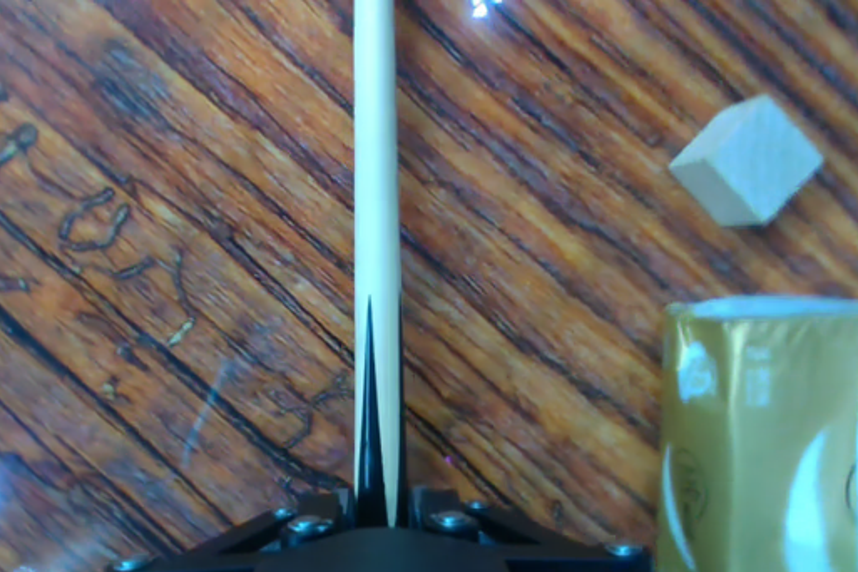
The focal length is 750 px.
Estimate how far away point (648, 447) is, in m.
0.29
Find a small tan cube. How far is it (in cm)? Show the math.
Location: (750, 159)
Edge pixels: (708, 124), (785, 201)
Apparent size = √((785 − 708)² + (201 − 124)²) = 109 px
True size ≈ 3.9 cm
Distance = focal length × true size ÷ apparent size = 750 × 3.9 ÷ 109 = 26.8 cm
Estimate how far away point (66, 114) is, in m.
0.26
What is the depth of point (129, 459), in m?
0.27
